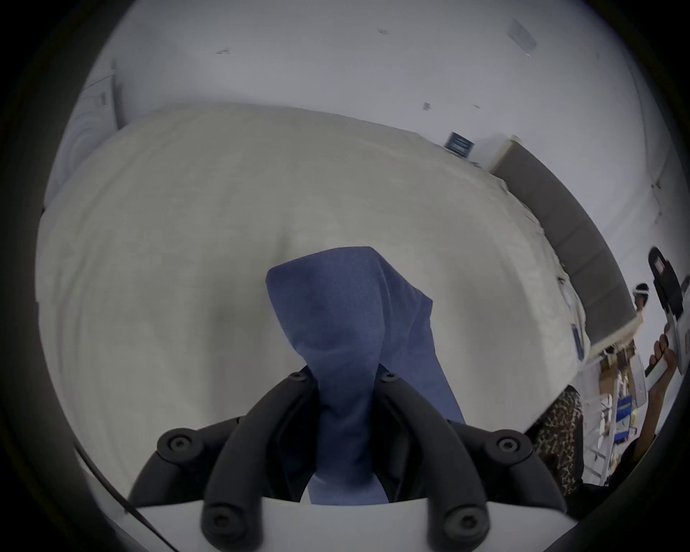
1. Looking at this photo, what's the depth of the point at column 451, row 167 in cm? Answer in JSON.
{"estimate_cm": 66.7}
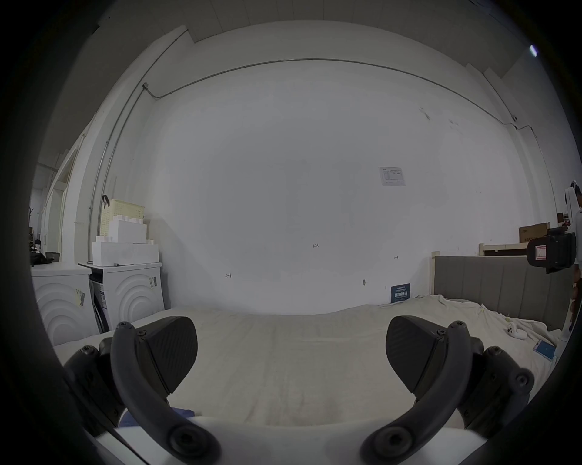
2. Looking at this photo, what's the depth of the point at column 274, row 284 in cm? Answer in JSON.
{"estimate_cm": 115.4}
